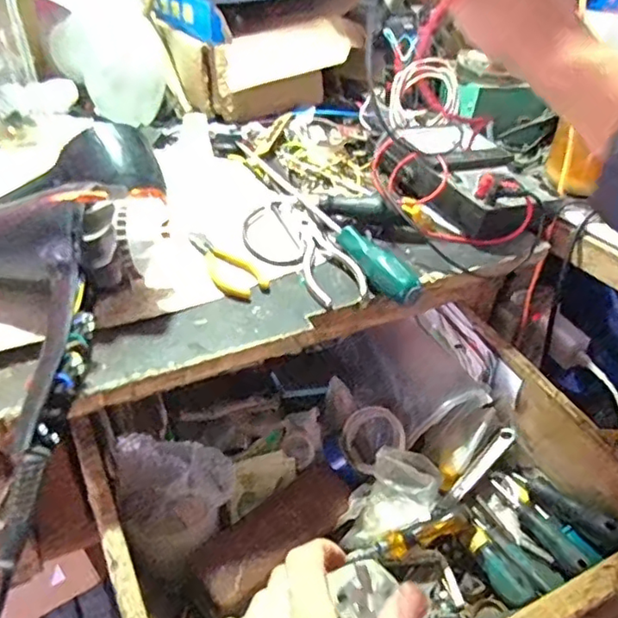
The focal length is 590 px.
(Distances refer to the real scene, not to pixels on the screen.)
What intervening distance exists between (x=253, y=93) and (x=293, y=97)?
2.08 inches

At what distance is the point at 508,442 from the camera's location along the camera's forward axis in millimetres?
553

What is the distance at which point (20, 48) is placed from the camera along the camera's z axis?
626mm

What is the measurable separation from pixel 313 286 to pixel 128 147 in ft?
0.647

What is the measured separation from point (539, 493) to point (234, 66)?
556mm

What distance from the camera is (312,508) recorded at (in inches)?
19.49

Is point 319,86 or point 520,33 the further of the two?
point 319,86

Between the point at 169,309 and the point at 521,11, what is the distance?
30.6cm

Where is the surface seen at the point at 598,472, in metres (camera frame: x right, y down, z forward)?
(0.247, 0.139, 0.498)

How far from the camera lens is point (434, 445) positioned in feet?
1.805

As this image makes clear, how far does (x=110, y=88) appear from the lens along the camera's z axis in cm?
68.2

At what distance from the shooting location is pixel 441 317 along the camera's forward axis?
60.4 centimetres

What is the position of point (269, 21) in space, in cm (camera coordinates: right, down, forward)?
(-4.9, -35.3, 72.6)

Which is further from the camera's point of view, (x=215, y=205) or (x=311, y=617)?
(x=215, y=205)

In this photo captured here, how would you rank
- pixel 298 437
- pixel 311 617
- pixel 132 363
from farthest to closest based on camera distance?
pixel 298 437 → pixel 132 363 → pixel 311 617

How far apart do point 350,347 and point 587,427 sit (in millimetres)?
230

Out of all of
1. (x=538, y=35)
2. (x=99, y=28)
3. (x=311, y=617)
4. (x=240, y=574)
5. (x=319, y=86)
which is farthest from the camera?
(x=319, y=86)

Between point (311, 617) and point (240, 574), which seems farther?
point (240, 574)

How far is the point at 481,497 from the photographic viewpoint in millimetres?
532

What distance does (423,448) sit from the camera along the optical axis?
0.553 metres

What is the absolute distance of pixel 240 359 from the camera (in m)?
0.420

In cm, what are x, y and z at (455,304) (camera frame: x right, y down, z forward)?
(15.1, -0.4, 60.3)

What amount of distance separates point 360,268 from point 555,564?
0.954ft
